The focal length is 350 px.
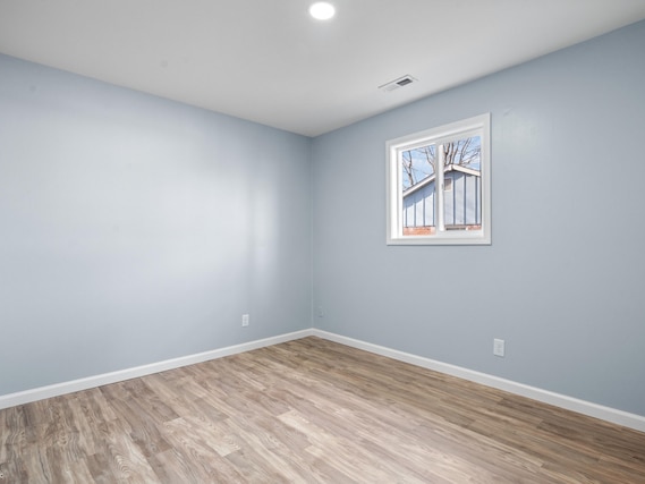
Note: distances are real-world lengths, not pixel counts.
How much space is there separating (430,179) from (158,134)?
266cm

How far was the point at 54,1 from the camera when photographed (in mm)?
2052

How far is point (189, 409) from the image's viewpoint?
2501mm

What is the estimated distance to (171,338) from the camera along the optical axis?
3.38 metres

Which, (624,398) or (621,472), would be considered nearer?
(621,472)

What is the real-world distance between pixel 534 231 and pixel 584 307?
62cm

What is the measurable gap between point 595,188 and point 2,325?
4.29 meters

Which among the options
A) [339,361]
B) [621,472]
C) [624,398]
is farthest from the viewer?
[339,361]

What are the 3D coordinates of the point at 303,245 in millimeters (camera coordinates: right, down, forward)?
(-247, 45, 4504)

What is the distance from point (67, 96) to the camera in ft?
9.34

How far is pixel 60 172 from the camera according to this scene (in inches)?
110

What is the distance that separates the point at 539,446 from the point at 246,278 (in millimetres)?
2992

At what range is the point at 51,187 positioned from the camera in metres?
2.76

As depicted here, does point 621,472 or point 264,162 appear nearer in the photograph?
point 621,472

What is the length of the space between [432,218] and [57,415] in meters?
3.39

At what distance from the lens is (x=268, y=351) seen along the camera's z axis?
152 inches

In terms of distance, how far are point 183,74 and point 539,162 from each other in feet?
9.54

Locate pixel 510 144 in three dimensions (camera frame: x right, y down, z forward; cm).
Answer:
(150, -78, 272)

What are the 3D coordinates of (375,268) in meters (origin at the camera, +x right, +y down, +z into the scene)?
(0.59, 0.29, 3.80)

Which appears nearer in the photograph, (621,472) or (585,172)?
(621,472)

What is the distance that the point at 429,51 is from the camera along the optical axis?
98.3 inches

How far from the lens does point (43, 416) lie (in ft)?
7.95

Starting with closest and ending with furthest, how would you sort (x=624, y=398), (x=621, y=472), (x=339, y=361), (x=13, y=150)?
(x=621, y=472)
(x=624, y=398)
(x=13, y=150)
(x=339, y=361)
